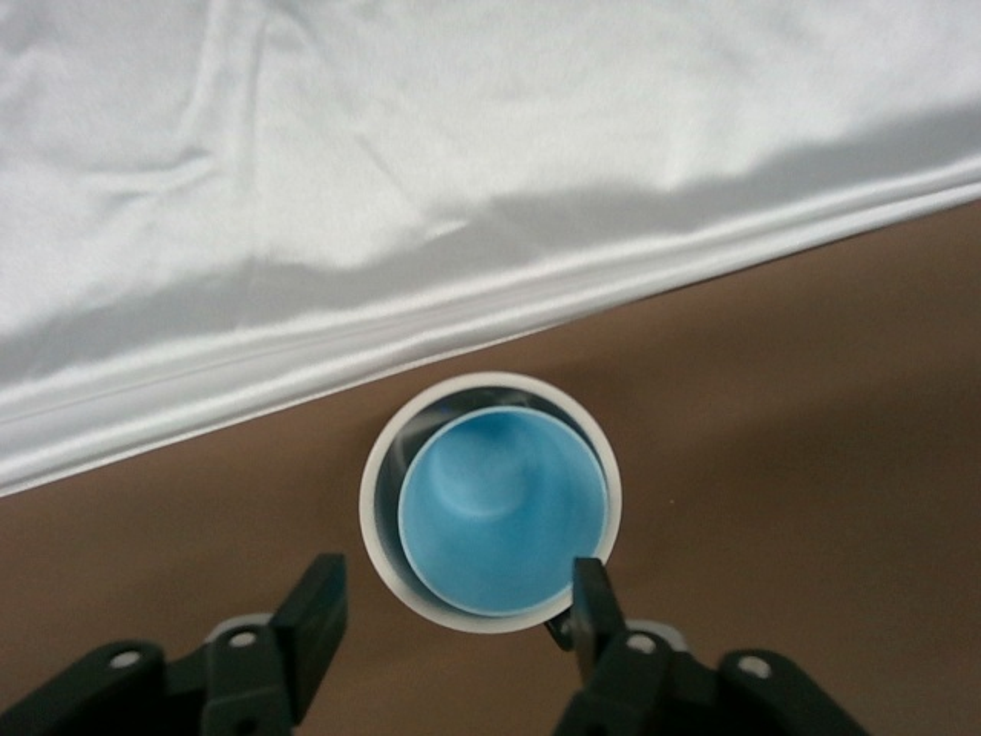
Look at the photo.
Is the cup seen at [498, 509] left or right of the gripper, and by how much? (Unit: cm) Estimate: 1.2 centimeters to the right.
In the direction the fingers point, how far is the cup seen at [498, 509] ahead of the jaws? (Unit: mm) 102 millimeters along the approach axis.
